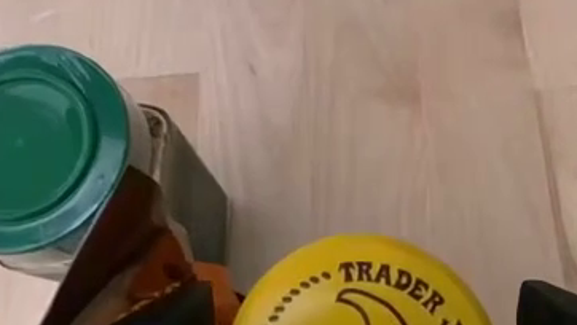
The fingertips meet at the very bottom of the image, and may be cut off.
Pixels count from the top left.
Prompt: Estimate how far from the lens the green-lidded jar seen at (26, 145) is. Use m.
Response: about 0.100 m

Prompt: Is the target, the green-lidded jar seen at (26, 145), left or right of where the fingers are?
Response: left

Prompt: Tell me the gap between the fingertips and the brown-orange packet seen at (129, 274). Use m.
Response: about 0.048 m

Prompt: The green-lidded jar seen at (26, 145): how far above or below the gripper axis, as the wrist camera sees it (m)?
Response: up 0.035 m

